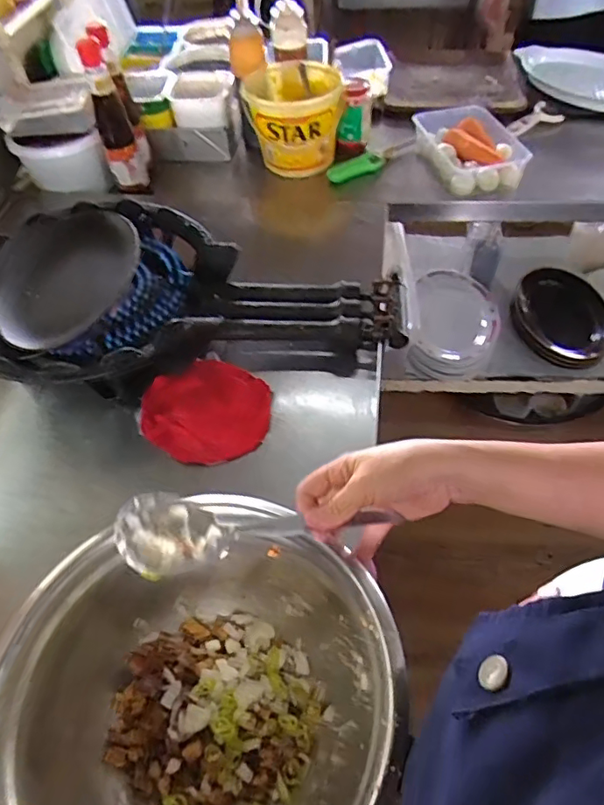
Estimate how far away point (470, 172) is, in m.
1.024
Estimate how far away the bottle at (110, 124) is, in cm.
95.5
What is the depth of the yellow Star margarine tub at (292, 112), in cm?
105.2
